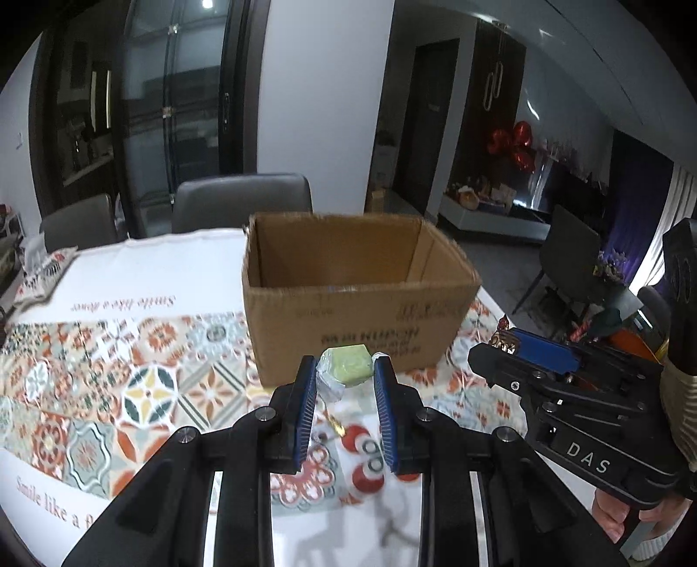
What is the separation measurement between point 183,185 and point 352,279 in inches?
20.69

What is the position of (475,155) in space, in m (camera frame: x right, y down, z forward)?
(1.226, -1.330, 2.067)

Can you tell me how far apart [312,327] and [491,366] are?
153 millimetres

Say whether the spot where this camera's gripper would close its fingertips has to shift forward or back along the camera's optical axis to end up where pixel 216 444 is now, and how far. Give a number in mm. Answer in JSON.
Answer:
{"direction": "back", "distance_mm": 62}

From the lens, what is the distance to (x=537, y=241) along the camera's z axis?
8.120ft

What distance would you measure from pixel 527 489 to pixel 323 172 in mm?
1412

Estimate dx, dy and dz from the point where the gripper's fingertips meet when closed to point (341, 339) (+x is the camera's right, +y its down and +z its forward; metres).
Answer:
(-0.003, 0.006, 0.123)

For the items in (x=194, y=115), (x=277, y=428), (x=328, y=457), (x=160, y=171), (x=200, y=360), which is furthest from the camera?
(x=160, y=171)

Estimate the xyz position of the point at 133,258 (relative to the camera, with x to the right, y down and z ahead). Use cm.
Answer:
(-47.8, -8.6, 46.1)

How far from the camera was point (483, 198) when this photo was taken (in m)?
2.10

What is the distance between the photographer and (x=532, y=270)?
2176mm

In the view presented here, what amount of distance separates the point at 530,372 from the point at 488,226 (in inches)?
99.46

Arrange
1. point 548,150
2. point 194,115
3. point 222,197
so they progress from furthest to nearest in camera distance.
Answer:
1. point 548,150
2. point 194,115
3. point 222,197

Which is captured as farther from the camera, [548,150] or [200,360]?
[548,150]

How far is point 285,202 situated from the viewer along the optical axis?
2.078 ft

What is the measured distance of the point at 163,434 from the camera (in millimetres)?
221

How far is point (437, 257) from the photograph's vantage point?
331mm

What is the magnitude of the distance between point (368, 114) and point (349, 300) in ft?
4.19

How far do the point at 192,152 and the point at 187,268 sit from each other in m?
1.07

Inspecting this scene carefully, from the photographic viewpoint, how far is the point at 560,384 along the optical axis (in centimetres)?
9.1

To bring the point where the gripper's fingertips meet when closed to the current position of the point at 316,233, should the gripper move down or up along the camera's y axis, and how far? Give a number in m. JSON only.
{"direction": "up", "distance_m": 0.115}

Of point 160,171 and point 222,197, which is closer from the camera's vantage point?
point 222,197

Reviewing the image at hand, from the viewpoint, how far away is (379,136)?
3.08m

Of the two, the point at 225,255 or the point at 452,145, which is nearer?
the point at 225,255

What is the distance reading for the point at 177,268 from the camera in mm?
453

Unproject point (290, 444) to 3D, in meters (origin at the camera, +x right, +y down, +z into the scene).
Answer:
(-0.017, 0.045, 0.072)

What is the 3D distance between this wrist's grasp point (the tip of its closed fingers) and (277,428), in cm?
5.8
